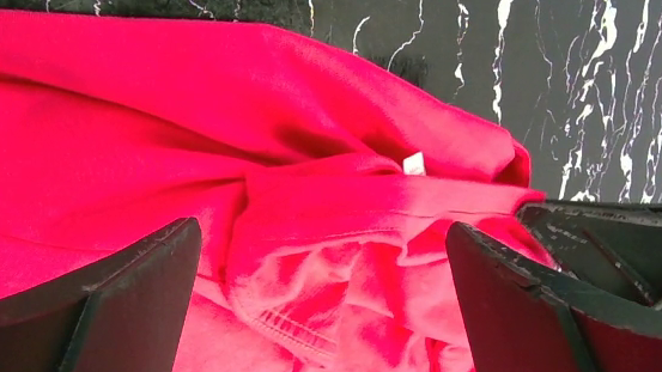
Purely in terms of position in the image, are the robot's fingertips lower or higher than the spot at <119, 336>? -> Higher.
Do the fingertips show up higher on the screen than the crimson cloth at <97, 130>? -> No.
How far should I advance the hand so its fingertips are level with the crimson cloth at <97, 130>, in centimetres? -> Approx. 3.8 cm.
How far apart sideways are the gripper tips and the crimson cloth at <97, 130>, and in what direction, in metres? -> 0.083 m to the left.
